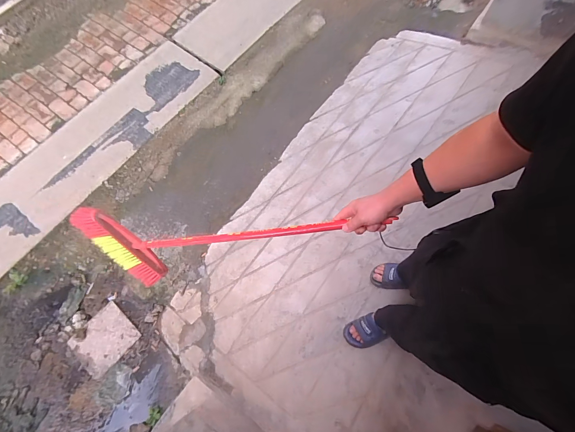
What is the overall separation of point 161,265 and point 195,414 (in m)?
0.611

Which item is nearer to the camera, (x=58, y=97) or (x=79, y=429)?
(x=79, y=429)

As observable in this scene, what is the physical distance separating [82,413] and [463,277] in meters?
1.843

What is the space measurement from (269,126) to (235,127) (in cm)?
23.8

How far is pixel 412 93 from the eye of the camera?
1986mm

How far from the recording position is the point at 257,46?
99.07 inches

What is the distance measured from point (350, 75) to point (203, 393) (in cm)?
221.7

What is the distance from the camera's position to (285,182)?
1.836 metres

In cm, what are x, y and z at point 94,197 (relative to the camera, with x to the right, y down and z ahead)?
(-126.4, -12.3, 193.9)

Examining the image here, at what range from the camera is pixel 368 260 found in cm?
145.5

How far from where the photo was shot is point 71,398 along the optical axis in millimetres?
1486

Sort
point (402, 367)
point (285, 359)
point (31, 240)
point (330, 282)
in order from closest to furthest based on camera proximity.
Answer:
point (402, 367) → point (285, 359) → point (330, 282) → point (31, 240)

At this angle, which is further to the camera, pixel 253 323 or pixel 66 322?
pixel 66 322

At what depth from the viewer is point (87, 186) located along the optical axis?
1.987 metres

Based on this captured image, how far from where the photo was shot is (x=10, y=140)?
2.121 meters

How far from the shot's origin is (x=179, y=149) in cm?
202.3

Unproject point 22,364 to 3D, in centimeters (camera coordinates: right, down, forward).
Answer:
(-141.2, 79.2, 158.2)

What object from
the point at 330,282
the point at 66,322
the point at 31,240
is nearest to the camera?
the point at 330,282

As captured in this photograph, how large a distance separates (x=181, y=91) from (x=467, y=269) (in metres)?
2.330

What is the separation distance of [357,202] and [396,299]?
866 mm

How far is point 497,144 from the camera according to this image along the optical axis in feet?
1.427

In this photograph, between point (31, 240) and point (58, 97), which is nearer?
point (31, 240)

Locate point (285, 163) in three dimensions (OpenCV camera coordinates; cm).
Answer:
(-1.6, -33.6, 191.9)
